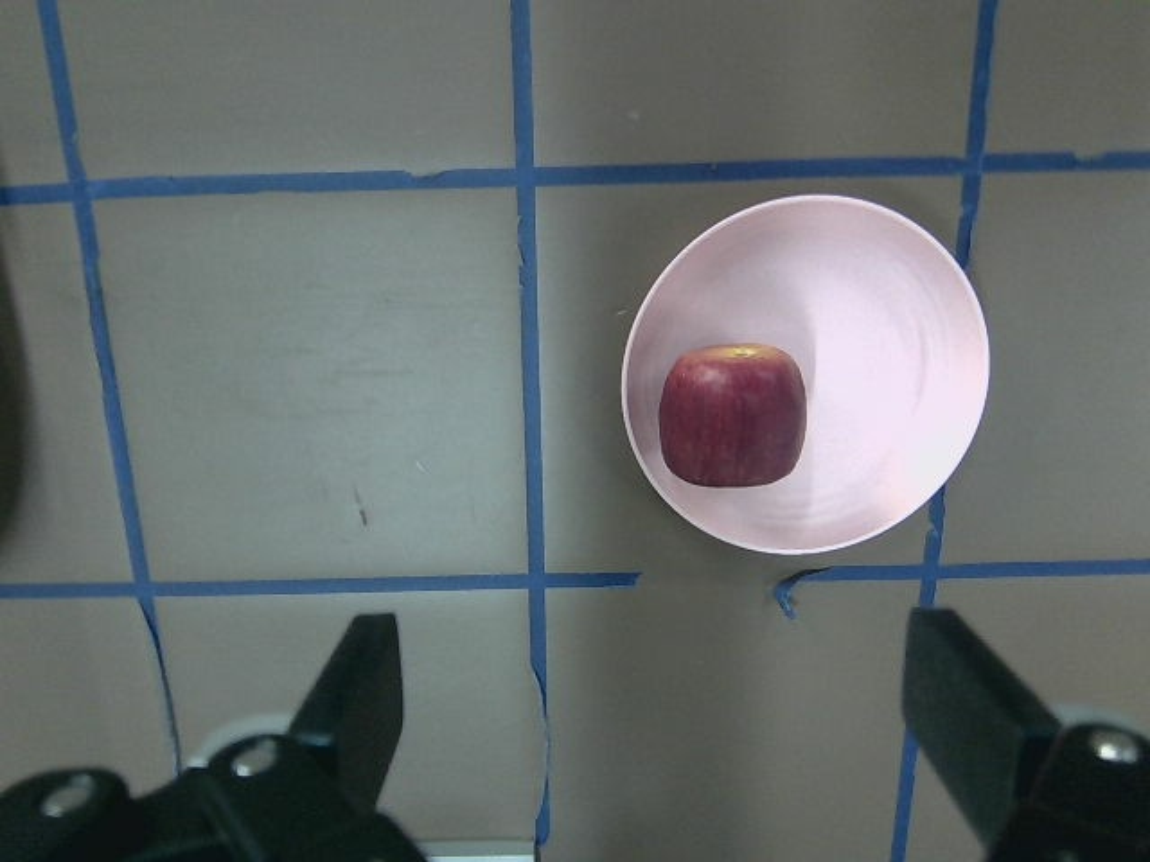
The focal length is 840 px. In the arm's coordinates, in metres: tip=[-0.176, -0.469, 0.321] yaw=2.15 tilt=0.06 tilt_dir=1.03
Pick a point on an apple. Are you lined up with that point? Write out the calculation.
Apple: pixel (732, 404)
Going straight down, the gripper lands at: (608, 349)
Offset right in the image ≈ 0.058 m
Offset up in the image ≈ -0.015 m
Image right, in the arm's axes = (cos(yaw), sin(yaw)) = (cos(2.15), sin(2.15)) = (-0.547, 0.837)
Image up, in the arm's axes = (-sin(yaw), cos(yaw)) = (-0.837, -0.547)
Move = offset right × image right + offset up × image up = 0.058 × (-0.547, 0.837) + (-0.015) × (-0.837, -0.547) = (-0.019, 0.057) m
New position = tip + move = (-0.176, -0.469) + (-0.019, 0.057) = (-0.195, -0.412) m
Length of the move = √((-0.019)² + 0.057²) = 0.060 m
Lined up (within 0.02 m)? 0.060 ≥ 0.02, so no
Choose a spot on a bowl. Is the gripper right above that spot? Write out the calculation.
Bowl: pixel (832, 279)
Going straight down, the gripper lands at: (608, 349)
Offset right in the image ≈ 0.123 m
Offset up in the image ≈ 0.038 m
Image right, in the arm's axes = (cos(yaw), sin(yaw)) = (cos(2.15), sin(2.15)) = (-0.547, 0.837)
Image up, in the arm's axes = (-sin(yaw), cos(yaw)) = (-0.837, -0.547)
Move = offset right × image right + offset up × image up = 0.123 × (-0.547, 0.837) + 0.038 × (-0.837, -0.547) = (-0.099, 0.082) m
New position = tip + move = (-0.176, -0.469) + (-0.099, 0.082) = (-0.275, -0.387) m
Length of the move = √((-0.099)² + 0.082²) = 0.129 m
Lined up (within 0.02 m)? 0.129 ≥ 0.02, so no
